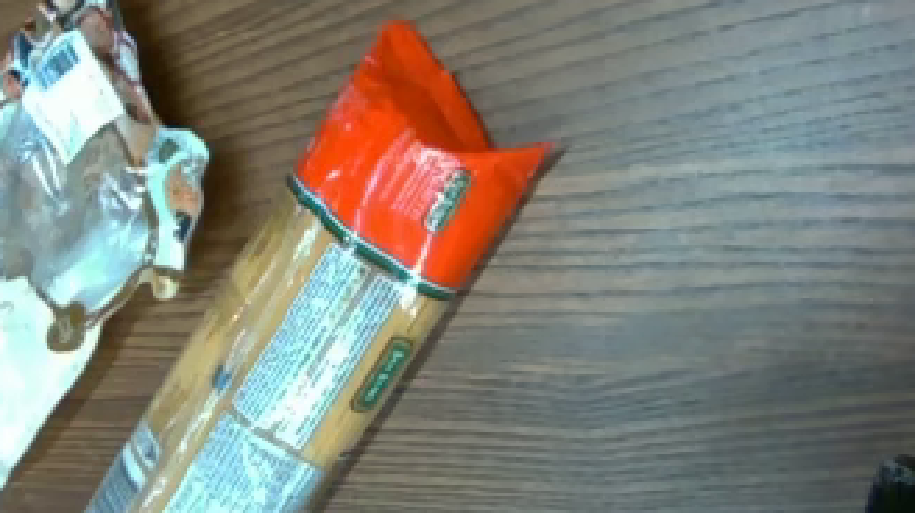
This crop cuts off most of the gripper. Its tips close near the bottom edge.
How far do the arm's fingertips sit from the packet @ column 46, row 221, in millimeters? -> 346mm
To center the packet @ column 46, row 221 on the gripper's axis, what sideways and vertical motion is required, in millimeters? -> left by 167mm, down by 115mm
